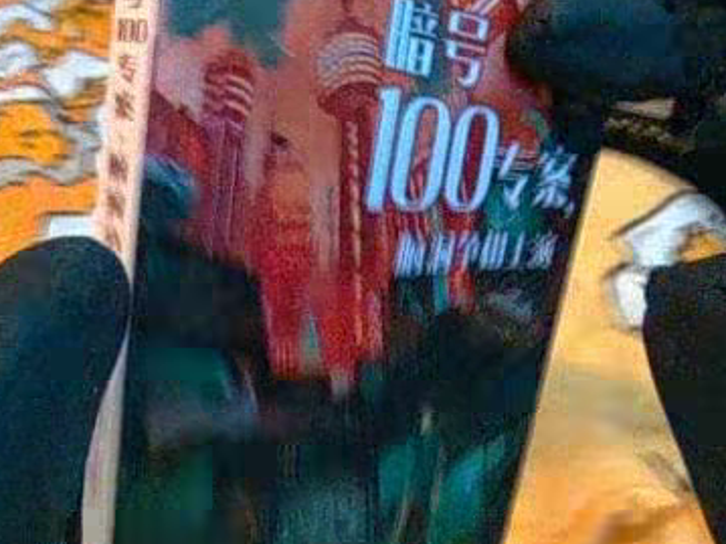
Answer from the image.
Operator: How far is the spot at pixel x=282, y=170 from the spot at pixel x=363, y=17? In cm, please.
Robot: ~3.5 centimetres
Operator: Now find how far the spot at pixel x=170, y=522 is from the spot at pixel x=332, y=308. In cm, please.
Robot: ~5.0 centimetres
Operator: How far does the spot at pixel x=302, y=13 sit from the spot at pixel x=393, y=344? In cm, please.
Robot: ~7.7 centimetres
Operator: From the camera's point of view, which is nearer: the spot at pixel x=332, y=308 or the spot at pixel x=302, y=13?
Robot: the spot at pixel x=302, y=13
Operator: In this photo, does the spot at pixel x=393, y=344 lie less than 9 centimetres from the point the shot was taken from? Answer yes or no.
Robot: no
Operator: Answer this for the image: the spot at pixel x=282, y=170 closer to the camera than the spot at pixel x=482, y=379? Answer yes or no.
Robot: yes
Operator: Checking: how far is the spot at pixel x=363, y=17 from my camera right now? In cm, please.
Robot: ~15.4 centimetres
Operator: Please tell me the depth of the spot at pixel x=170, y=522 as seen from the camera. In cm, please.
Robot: ~14.9 centimetres
